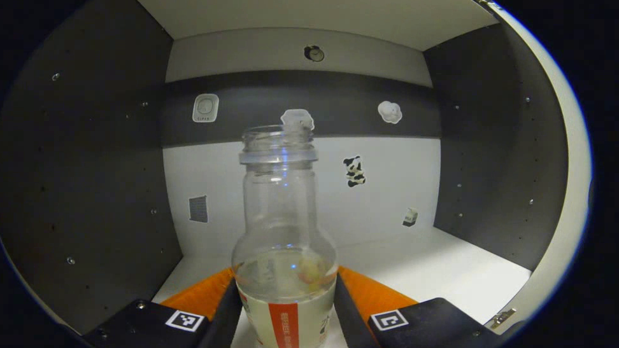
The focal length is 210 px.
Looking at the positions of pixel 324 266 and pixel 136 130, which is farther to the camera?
pixel 136 130

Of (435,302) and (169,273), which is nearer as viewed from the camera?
(435,302)

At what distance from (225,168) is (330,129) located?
0.16m

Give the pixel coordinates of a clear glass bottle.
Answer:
(284, 247)

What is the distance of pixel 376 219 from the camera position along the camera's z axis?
1.044 feet

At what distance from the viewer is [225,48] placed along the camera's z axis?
0.780ft

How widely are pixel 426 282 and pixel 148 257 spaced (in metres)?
0.34

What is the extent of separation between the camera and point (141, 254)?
0.15 metres

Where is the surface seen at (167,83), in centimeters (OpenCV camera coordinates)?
(-20.8, -16.0, 22.3)

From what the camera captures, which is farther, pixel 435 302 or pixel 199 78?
pixel 199 78

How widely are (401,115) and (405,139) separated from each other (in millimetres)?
46

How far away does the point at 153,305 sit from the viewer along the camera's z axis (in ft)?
0.18

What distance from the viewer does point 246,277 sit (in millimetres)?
91

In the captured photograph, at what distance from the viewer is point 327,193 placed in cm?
29.3

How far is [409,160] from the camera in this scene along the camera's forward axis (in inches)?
12.43

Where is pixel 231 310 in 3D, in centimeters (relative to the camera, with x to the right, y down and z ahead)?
(-4.3, 9.1, 8.7)

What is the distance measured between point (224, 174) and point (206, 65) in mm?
192

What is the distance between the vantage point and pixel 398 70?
29.7 cm
